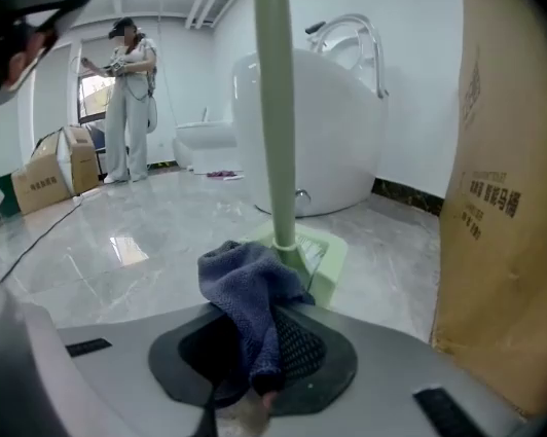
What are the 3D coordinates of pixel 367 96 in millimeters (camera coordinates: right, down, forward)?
(313, -394, 395)

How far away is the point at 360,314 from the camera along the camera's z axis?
18.3 centimetres

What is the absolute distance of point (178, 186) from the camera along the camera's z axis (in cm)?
82.2

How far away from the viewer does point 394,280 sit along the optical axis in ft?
0.788

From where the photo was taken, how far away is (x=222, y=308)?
0.261ft

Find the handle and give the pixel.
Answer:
[276, 103]

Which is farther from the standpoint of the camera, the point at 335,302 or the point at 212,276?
the point at 335,302

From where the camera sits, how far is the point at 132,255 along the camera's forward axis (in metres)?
0.247

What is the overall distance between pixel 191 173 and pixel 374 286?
1.545 meters

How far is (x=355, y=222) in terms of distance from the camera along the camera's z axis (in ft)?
1.509

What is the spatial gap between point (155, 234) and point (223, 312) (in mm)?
368

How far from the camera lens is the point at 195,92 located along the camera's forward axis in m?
1.982

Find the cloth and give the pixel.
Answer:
(251,298)

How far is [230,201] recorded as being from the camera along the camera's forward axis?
0.583 metres

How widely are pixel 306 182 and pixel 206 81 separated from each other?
2.979m

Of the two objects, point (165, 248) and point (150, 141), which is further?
point (150, 141)

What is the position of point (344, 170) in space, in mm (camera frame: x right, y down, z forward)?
(228, -153, 468)

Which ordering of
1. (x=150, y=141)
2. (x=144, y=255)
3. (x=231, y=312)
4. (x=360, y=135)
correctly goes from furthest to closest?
1. (x=150, y=141)
2. (x=360, y=135)
3. (x=144, y=255)
4. (x=231, y=312)

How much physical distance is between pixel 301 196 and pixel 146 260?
392 mm
